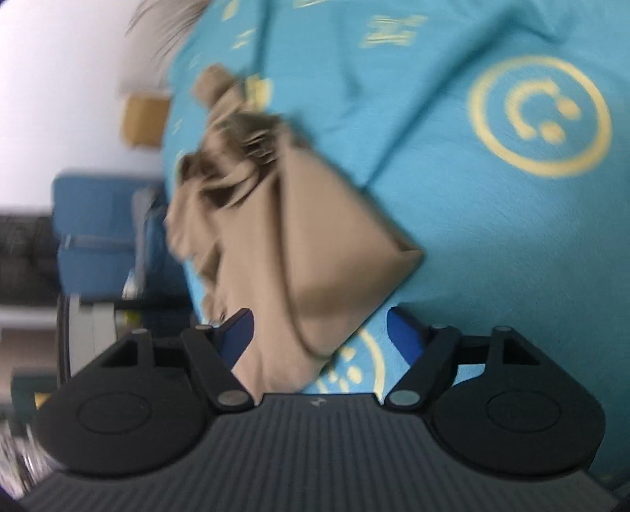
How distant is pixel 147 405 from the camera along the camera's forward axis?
48 millimetres

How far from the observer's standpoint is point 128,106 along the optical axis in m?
0.856

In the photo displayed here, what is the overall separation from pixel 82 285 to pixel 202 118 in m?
1.385

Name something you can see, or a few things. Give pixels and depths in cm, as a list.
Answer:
- brown headboard (143, 119): 87.2 cm

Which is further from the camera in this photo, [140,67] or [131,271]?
[131,271]

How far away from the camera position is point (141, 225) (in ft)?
3.277

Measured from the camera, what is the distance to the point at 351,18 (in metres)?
0.219

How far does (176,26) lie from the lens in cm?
64.5

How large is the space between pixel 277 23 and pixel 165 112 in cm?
76.4

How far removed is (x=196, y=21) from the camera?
2.138ft

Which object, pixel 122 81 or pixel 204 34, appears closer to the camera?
pixel 204 34

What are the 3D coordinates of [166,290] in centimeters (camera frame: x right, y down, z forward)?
(-65.4, 18.4, 110.8)

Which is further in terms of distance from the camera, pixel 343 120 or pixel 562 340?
pixel 343 120

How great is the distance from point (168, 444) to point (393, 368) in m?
0.149

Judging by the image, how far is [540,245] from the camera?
0.106 meters

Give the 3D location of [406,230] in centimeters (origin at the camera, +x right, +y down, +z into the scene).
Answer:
(4.9, -0.9, 16.4)

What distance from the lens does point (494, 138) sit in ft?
0.402

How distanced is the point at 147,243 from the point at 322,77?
983mm
